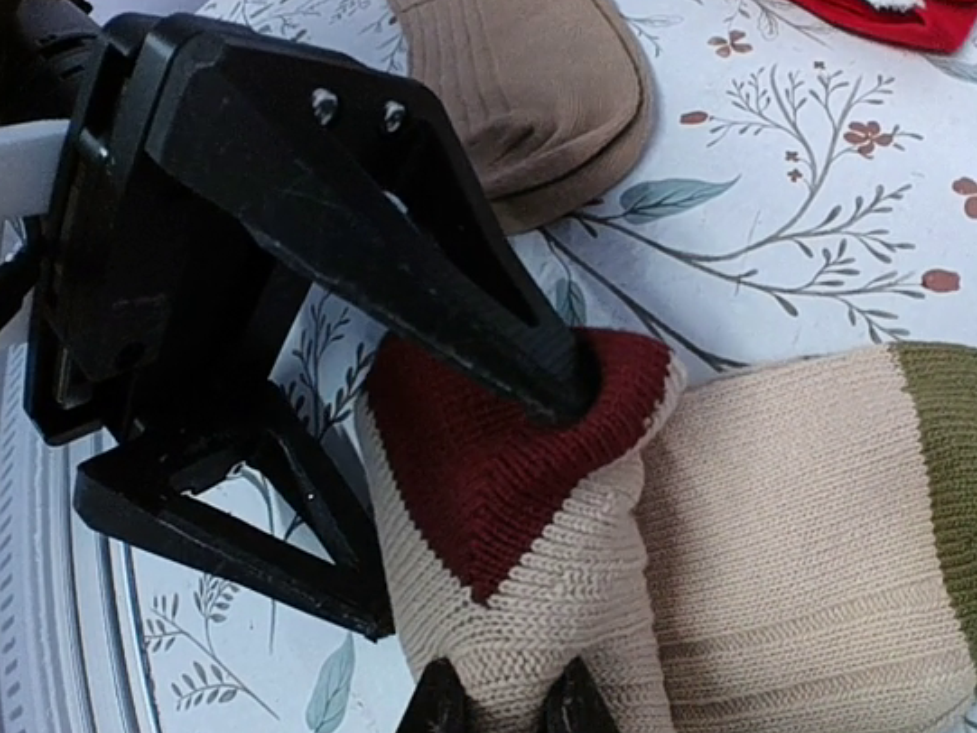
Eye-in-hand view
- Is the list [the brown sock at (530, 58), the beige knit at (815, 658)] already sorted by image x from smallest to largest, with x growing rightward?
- Yes
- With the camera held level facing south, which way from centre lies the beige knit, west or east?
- West
